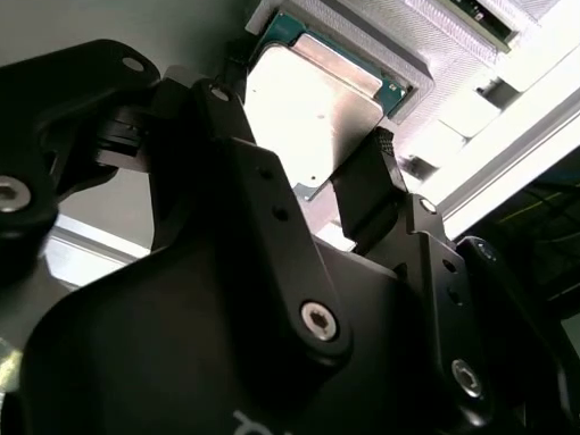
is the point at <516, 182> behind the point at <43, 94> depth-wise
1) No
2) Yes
2
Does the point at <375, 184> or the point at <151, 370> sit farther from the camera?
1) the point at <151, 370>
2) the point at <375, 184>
2
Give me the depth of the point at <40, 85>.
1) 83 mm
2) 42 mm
1
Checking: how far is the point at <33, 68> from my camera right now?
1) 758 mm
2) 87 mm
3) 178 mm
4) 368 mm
2
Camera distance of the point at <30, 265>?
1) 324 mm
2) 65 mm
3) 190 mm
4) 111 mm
2
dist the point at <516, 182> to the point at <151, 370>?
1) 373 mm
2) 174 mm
2
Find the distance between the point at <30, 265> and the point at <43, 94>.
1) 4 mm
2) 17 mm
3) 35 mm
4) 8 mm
3
